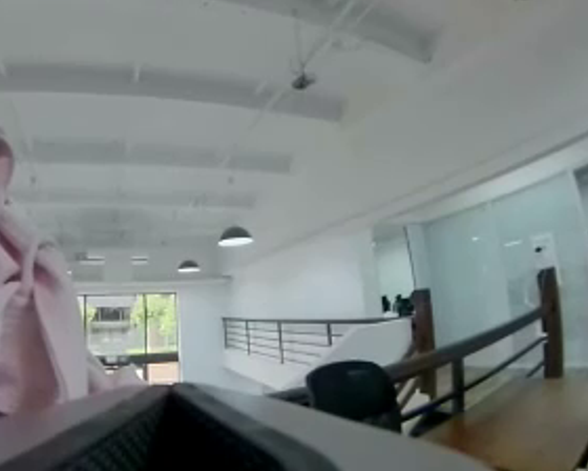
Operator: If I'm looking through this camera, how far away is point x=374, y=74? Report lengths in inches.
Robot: 141 in from the camera.
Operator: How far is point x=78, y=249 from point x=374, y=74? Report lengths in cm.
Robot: Straight line: 575 cm.
